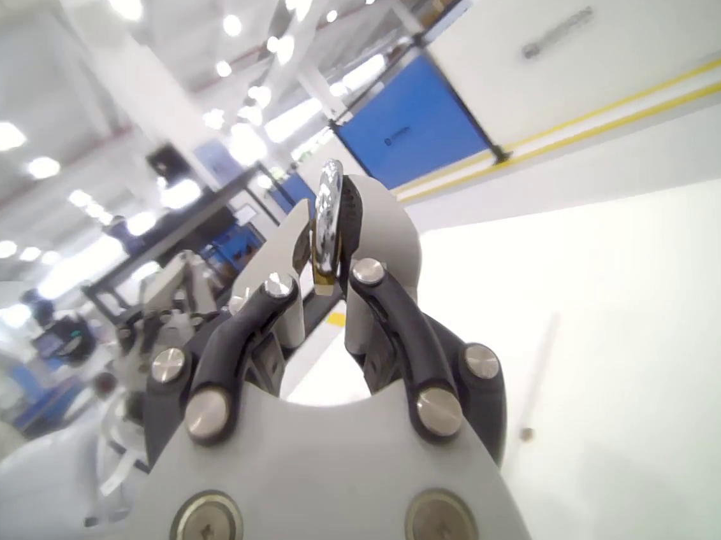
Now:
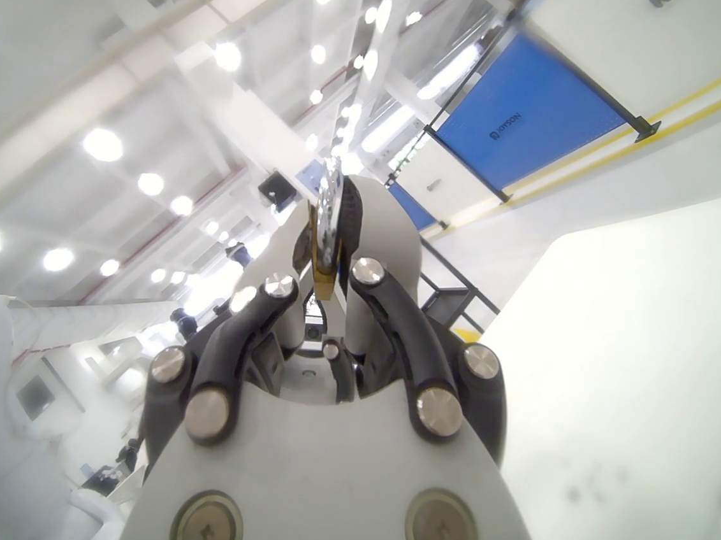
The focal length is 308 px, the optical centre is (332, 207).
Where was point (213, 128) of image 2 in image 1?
[94, 81]
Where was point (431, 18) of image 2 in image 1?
[348, 20]
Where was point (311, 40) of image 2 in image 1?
[225, 9]
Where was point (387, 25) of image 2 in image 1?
[306, 16]
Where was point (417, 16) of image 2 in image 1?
[334, 14]
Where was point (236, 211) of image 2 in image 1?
[114, 181]
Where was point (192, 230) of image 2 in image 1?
[54, 198]
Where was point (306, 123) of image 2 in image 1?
[209, 96]
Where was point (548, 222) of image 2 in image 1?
[422, 222]
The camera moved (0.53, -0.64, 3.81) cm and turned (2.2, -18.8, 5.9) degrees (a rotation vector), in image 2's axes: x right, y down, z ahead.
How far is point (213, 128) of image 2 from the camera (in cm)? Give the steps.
Match in image 1: (94, 81)
Lens distortion: too large to triangulate
Depth ≈ 409.8 cm
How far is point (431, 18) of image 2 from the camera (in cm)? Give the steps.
Match in image 1: (348, 20)
Lens distortion: small
With the camera's turn undone = (348, 20) rotated by (-2.2, 18.8, -5.9) degrees = (433, 19)
Parallax in x = 433 − 431 = 2 px, too small to triangulate
Depth ≈ 492.4 cm
